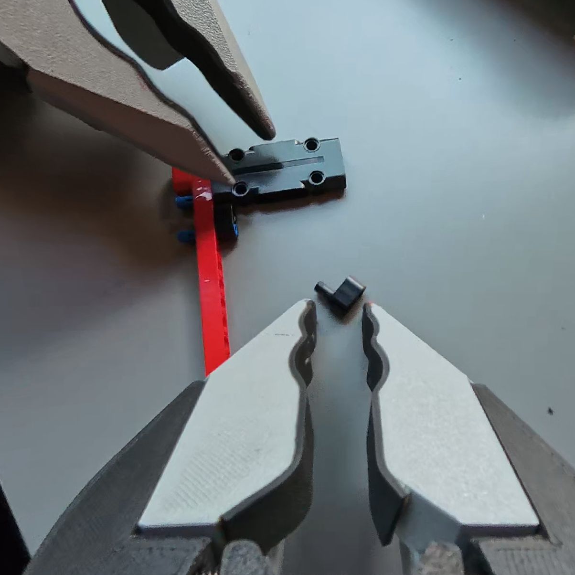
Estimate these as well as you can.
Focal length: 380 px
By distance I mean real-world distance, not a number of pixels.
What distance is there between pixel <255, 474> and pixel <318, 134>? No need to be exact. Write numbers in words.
sixteen centimetres
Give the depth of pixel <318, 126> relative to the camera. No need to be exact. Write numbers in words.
nineteen centimetres
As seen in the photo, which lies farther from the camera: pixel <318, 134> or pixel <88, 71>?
pixel <318, 134>
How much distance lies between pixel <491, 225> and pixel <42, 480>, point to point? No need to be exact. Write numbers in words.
twenty centimetres
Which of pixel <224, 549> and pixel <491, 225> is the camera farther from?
pixel <491, 225>
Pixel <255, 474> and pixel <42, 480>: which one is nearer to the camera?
pixel <255, 474>
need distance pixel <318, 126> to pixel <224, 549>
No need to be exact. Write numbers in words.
seventeen centimetres
